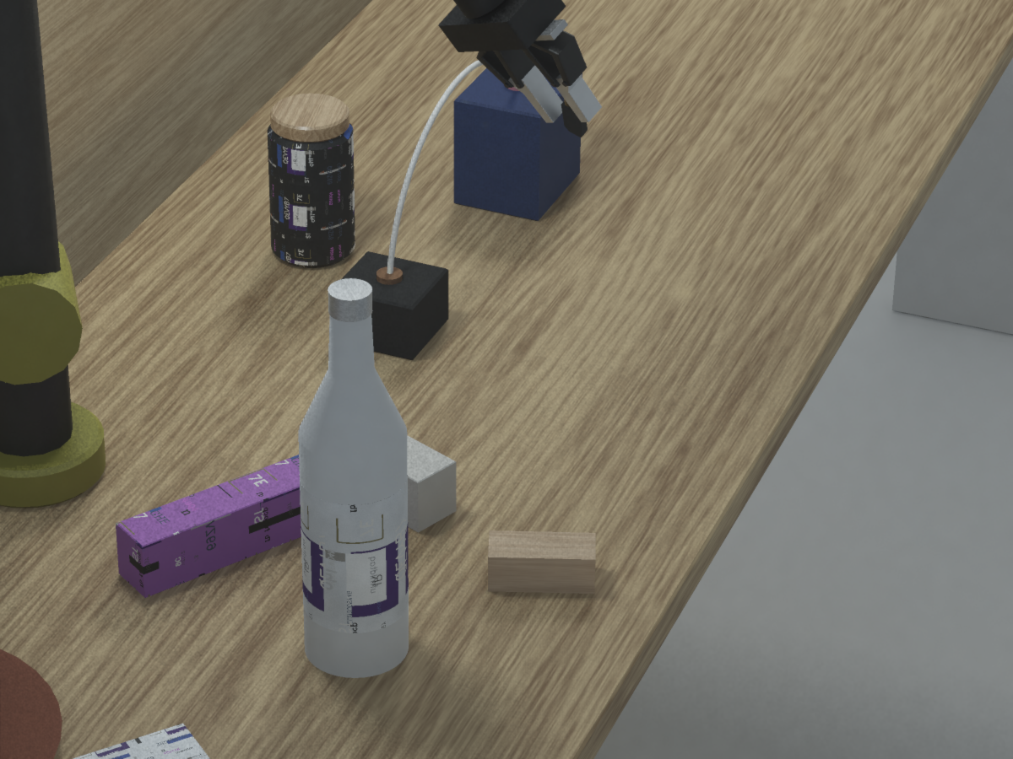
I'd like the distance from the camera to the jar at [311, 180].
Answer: 2.71 m
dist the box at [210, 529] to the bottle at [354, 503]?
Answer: 0.21 m
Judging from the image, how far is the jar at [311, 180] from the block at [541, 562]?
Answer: 0.52 m
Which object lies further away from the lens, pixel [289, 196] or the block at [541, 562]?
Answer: Pixel [289, 196]
